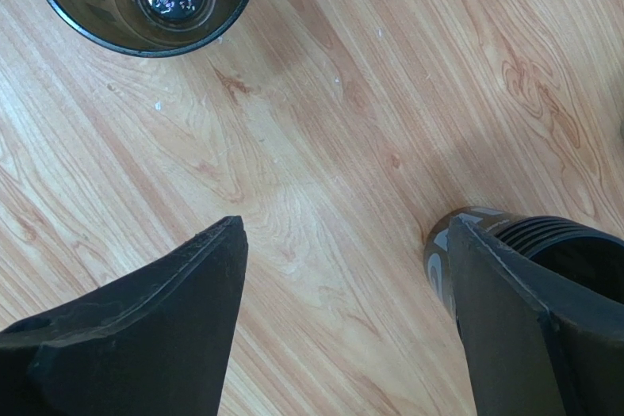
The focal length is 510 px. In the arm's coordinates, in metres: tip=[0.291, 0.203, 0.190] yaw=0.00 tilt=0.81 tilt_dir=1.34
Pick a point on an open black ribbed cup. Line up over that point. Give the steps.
Open black ribbed cup: at (593, 265)
Going straight down, the gripper lands at: (284, 172)
Error right in the image ≈ 0.135 m
Error up in the image ≈ -0.038 m
Image right, in the arm's axes = (cos(yaw), sin(yaw)) = (cos(0.00), sin(0.00)) = (1.000, 0.000)
Image up, in the arm's axes = (-sin(yaw), cos(yaw)) = (0.000, 1.000)
Move = error right · image right + error up · image up = 0.135 · (1.000, 0.000) + (-0.038) · (0.000, 1.000) = (0.135, -0.038) m
New position = tip + move = (0.291, 0.203) + (0.135, -0.038) = (0.426, 0.165) m
Length of the move = √(0.135² + (-0.038)²) = 0.140 m
Already lined up (within 0.02 m)? 0.140 ≥ 0.02, so no
